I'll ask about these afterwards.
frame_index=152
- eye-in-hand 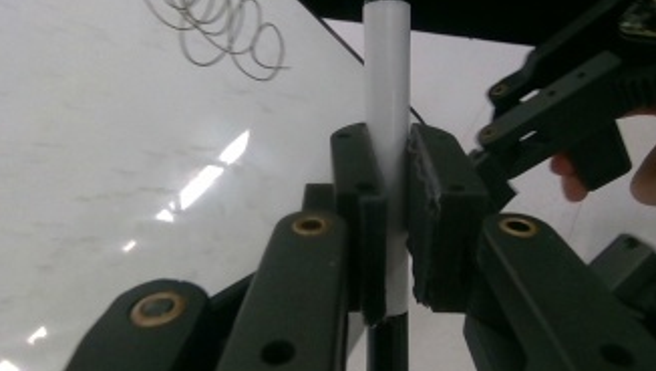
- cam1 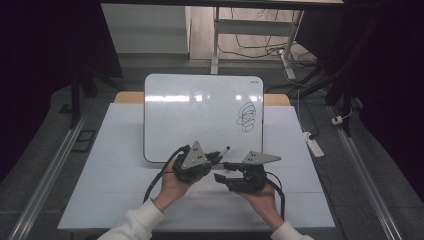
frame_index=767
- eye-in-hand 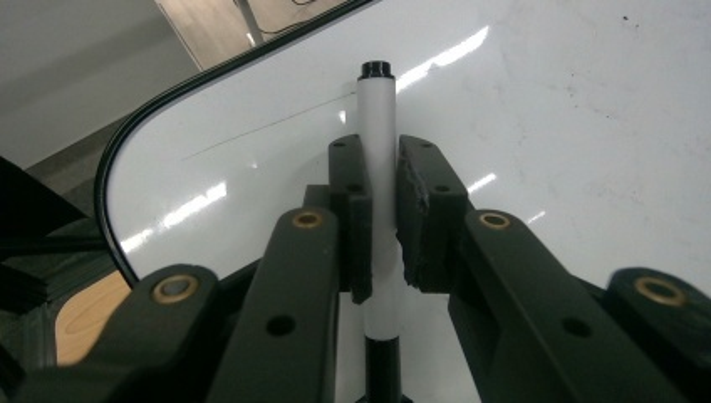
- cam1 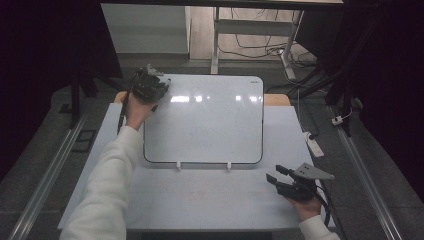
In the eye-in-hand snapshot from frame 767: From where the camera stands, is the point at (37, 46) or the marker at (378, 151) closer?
the marker at (378, 151)

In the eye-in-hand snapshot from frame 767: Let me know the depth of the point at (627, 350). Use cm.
4.9 cm

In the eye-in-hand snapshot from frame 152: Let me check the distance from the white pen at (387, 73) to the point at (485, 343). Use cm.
6.4 cm

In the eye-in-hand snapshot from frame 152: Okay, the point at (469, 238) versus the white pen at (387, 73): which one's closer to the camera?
the point at (469, 238)

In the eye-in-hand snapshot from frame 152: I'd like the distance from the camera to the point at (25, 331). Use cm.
16.4 cm

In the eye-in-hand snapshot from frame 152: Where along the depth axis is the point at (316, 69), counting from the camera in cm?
26.6 cm

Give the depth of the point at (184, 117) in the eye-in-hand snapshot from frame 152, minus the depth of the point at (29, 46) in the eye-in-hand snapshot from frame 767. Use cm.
-92.3 cm

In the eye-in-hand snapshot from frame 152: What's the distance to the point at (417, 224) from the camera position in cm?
9.2 cm

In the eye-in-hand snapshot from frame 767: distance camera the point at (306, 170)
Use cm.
10.6 cm

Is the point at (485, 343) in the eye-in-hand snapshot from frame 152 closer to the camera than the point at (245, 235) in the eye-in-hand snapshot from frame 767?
yes

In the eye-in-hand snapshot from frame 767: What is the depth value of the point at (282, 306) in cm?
5.6 cm

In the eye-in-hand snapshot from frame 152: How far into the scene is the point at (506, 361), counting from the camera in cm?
6.8 cm

